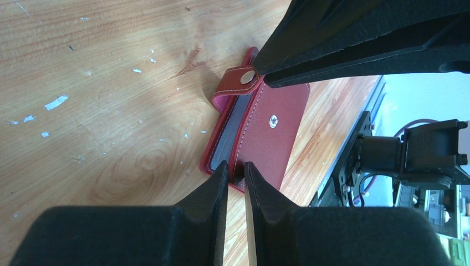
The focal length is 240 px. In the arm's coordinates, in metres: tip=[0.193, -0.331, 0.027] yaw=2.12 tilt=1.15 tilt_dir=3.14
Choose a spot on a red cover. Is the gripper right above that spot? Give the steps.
Red cover: at (263, 143)
Where the gripper would land: (214, 162)
Error right in the image ≈ 0.020 m
Error up in the image ≈ 0.014 m
Image right, in the arm's axes = (cos(yaw), sin(yaw)) = (cos(2.12), sin(2.12)) = (-0.522, 0.853)
Image up, in the arm's axes = (-sin(yaw), cos(yaw)) = (-0.853, -0.522)
Move = error right · image right + error up · image up = 0.020 · (-0.522, 0.853) + 0.014 · (-0.853, -0.522) = (-0.022, 0.010) m
New position = tip + move = (0.193, -0.331) + (-0.022, 0.010) = (0.171, -0.321) m
Length of the move = √((-0.022)² + 0.010²) = 0.024 m
Lined up (within 0.02 m)? 0.024 ≥ 0.02, so no
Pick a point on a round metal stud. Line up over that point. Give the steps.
Round metal stud: at (249, 76)
Where the gripper would land: (214, 162)
Error right in the image ≈ -0.009 m (measured in the arm's xy plane; from this camera angle, the point appears right of the landing spot)
Error up in the image ≈ 0.051 m
Image right, in the arm's axes = (cos(yaw), sin(yaw)) = (cos(2.12), sin(2.12)) = (-0.522, 0.853)
Image up, in the arm's axes = (-sin(yaw), cos(yaw)) = (-0.853, -0.522)
Move = error right · image right + error up · image up = -0.009 · (-0.522, 0.853) + 0.051 · (-0.853, -0.522) = (-0.039, -0.034) m
New position = tip + move = (0.193, -0.331) + (-0.039, -0.034) = (0.154, -0.365) m
Length of the move = √((-0.039)² + (-0.034)²) = 0.052 m
Lined up before the move (within 0.02 m)? 0.052 ≥ 0.02, so no
